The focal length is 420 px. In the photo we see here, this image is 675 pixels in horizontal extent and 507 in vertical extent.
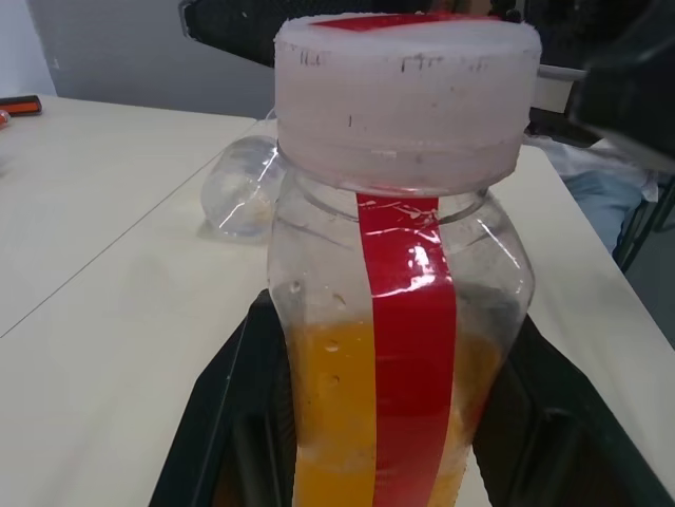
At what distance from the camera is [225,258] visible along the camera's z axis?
30.9 centimetres

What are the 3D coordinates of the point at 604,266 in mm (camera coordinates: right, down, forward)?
(211, 8, 328)

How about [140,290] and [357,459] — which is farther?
[140,290]

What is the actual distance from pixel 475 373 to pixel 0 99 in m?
0.678

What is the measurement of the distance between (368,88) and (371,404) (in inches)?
1.79

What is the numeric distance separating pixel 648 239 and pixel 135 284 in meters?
1.170

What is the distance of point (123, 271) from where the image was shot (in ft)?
0.943

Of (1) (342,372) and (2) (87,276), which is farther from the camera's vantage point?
(2) (87,276)

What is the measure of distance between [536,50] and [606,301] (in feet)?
0.959

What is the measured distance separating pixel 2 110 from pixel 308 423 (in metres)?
0.645

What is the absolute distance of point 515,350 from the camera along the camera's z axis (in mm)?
65

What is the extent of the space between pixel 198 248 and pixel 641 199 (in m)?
1.010

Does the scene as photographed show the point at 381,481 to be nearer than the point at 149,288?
Yes

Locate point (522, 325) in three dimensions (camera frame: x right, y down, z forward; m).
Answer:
(0.030, 0.011, 0.069)

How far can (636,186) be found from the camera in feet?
3.009

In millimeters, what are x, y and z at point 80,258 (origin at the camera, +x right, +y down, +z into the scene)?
(-184, 1, 295)

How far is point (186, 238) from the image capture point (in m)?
0.326

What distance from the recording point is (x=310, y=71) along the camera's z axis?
0.057m

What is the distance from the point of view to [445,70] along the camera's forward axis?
0.173ft

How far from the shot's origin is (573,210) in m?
0.406

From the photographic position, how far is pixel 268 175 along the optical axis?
0.314 m
